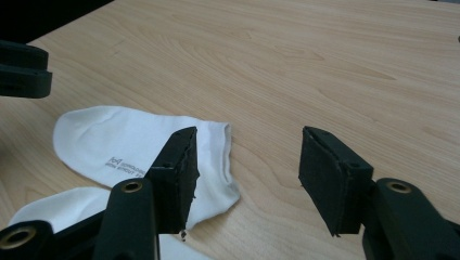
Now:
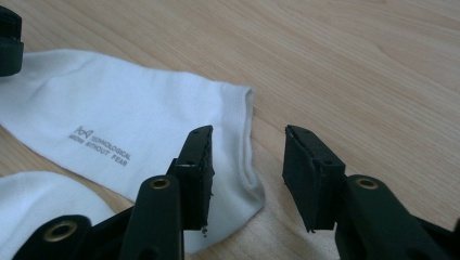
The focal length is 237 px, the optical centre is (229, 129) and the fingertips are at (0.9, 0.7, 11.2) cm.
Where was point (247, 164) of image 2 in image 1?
[226, 171]
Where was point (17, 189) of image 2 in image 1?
[73, 199]
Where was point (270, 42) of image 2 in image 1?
[244, 92]
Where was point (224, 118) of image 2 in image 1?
[211, 144]
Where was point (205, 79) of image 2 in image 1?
[198, 120]
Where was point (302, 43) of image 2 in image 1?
[266, 91]
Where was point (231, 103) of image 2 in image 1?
[216, 134]
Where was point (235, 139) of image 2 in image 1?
[218, 155]
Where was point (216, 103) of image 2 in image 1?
[206, 135]
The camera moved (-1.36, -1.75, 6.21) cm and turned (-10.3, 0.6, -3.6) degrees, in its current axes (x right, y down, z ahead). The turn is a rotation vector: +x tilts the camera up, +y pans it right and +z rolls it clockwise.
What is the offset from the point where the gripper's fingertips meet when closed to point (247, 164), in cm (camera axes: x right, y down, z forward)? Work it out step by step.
Match in image 1: (226, 171)
Lens distortion: small
Without the rotation = (226, 171) rotated by (10.3, -0.6, 3.6) degrees = (222, 128)
Shift in y = 128 - 164 = -36 px
Pixels from centre = 128 - 129 = -1 px
Depth = (focal length × move down - pixels from centre × move ahead) / shift = (237 × (-1.75) - (-1) × 6.21) / (-36) = (-414.75 - (-6.21)) / (-36) = -408.54 / (-36) = 11.3 cm
Right of the camera = (x - centre x) × depth / focal length = (247 - 229) × 11.3 / 237 = 0.9 cm
Down from the camera = (y - centre y) × depth / focal length = (164 - 129) × 11.3 / 237 = 1.7 cm
Offset = (right, down, depth) - fingertips = (0.9, 1.7, 11.3) - (0.9, 0.7, 11.2) = (0.0, 1.0, 0.1) cm
Would the fingertips close on that exact spot? maybe
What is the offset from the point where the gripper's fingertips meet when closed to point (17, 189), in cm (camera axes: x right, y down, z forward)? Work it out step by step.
Match in image 1: (73, 199)
Lens distortion: small
Without the rotation = (73, 199) rotated by (10.3, -0.6, 3.6) degrees = (72, 145)
Shift in x = 72 - 17 = 55 px
Pixels from centre = 72 - 229 = -157 px
Depth = (focal length × move right - pixels from centre × move ahead) / shift = (237 × (-1.36) - (-157) × 6.21) / 55 = (-322.32 - (-974.97)) / 55 = 652.65 / 55 = 11.9 cm
Right of the camera ≈ -10.8 cm
Down from the camera ≈ 3.0 cm
Offset = (right, down, depth) - fingertips = (-10.8, 3.0, 11.9) - (0.9, 0.7, 11.2) = (-11.7, 2.3, 0.7) cm
Would the fingertips close on that exact spot? no
